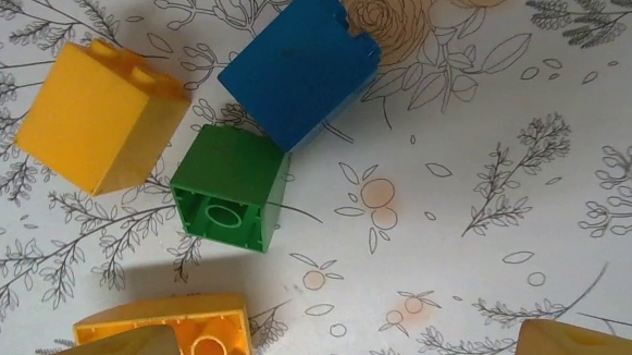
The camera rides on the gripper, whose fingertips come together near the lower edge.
Prompt: If the end effector should aim straight at the orange lego located at 102,120, what in-plane move is needed? Say it as you would aloud.
Response: eight centimetres to the left / three centimetres up

Prompt: Is the blue brick located at 302,71 sitting left or right of the fingertips?
Response: left

Prompt: gripper has to go left to reach the green brick located at 227,183?
Response: yes

Prompt: If the gripper moves 10 centimetres in the direction it points, is it still short of the green brick located at 227,183, or not?
Response: no

